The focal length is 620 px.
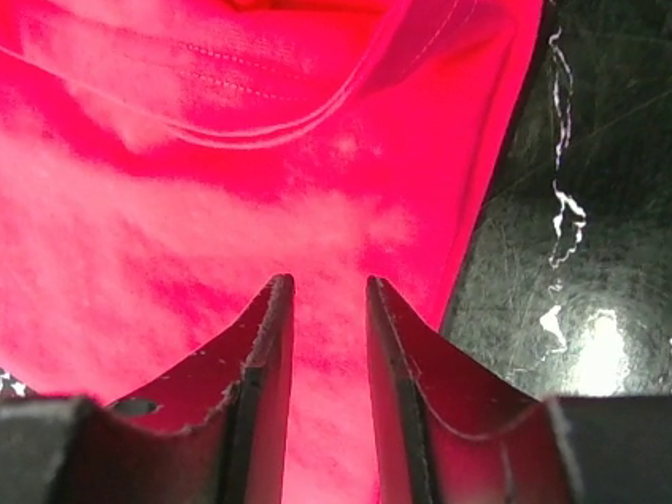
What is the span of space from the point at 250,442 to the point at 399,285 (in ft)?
0.343

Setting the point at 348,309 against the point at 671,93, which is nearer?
the point at 671,93

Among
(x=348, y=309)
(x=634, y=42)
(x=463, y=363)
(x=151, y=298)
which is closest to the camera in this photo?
(x=463, y=363)

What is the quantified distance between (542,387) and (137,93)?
146 mm

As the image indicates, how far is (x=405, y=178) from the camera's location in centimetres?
17.2

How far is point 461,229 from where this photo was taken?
0.566 feet

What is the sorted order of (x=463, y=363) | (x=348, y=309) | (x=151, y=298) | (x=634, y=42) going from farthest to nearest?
(x=151, y=298) > (x=348, y=309) > (x=634, y=42) > (x=463, y=363)

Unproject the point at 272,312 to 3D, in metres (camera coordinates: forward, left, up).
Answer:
(0.119, 0.012, -0.011)

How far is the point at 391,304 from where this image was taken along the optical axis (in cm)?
12.2

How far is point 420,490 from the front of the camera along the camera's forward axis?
0.076 meters

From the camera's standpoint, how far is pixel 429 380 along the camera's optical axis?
0.281 feet

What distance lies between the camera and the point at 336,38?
156mm

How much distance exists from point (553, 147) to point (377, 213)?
0.051 meters

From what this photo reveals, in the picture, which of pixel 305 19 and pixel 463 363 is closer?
pixel 463 363

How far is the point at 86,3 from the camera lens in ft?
0.610

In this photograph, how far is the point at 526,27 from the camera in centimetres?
15.1

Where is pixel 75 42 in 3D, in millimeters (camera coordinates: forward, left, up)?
(187, 80, 65)

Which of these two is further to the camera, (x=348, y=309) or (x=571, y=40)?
(x=348, y=309)

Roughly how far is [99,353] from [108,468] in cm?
20.5

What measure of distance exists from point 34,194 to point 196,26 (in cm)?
10.9

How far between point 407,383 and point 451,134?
9.4 centimetres

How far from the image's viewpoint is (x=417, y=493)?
0.077 metres

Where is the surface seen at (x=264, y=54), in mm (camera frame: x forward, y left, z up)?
(159, 19, 51)
